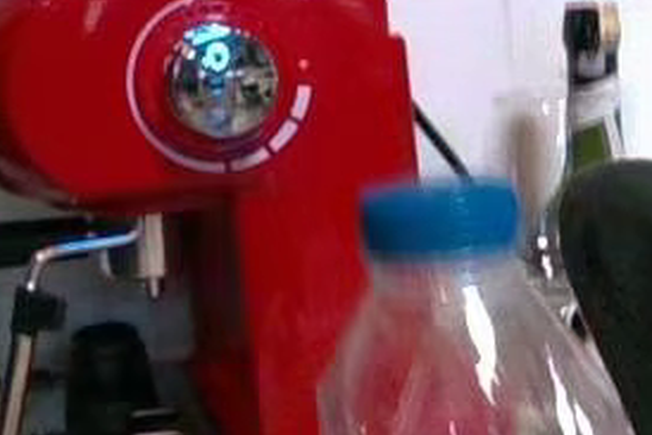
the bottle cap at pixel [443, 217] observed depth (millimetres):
177
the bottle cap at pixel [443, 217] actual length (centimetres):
2.9
